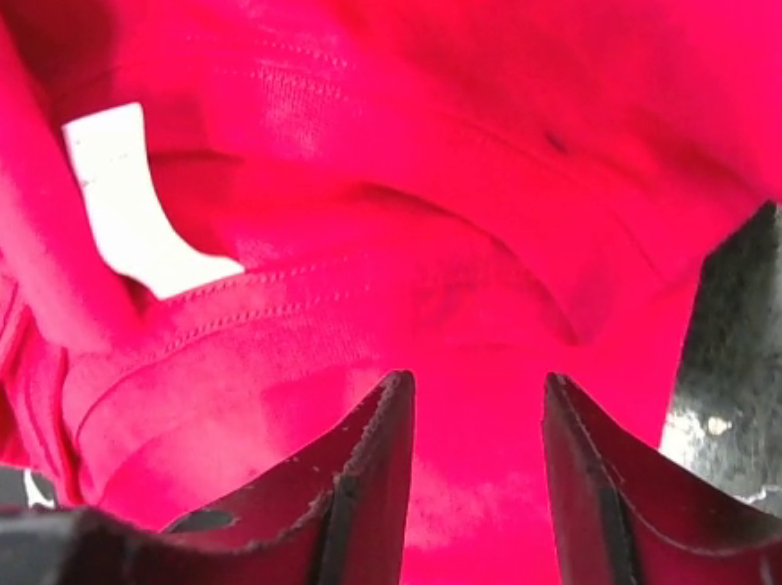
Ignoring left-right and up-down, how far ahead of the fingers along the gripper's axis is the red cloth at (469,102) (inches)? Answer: About 1.5 in, forward only.
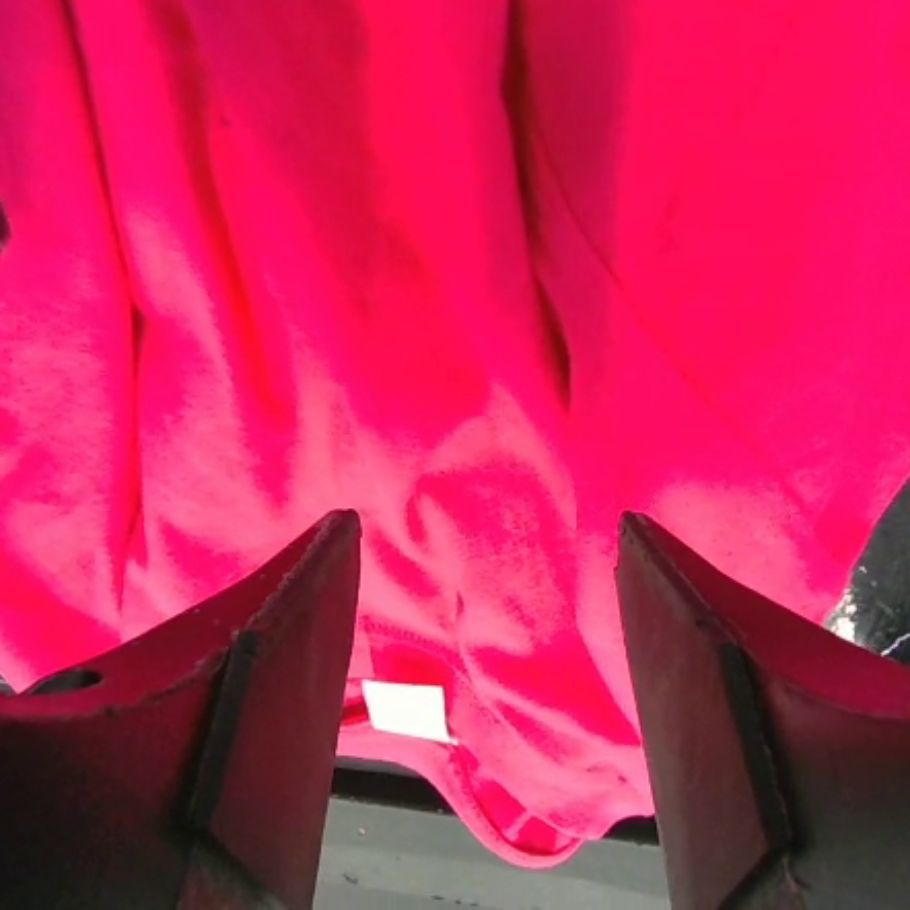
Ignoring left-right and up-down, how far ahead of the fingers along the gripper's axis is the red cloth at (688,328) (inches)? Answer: About 0.9 in, forward only.
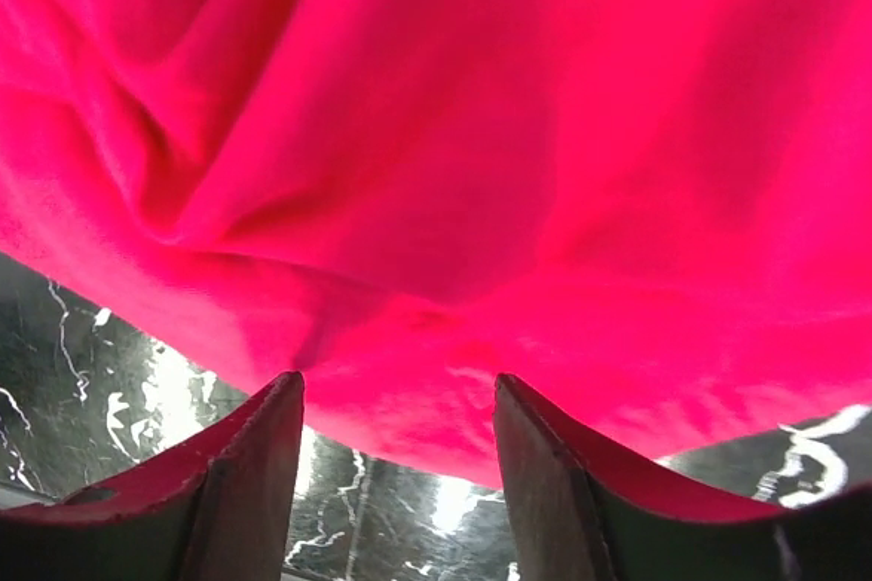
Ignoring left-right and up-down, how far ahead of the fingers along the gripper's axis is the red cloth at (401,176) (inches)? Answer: About 0.8 in, forward only.
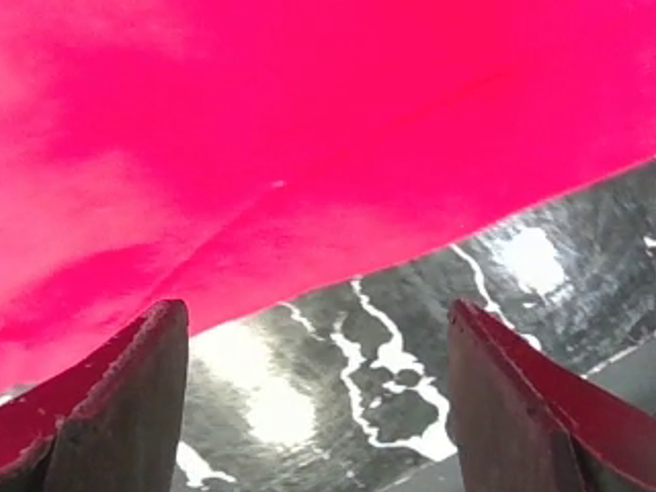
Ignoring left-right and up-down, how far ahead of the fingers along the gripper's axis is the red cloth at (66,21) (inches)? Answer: About 2.7 in, forward only.
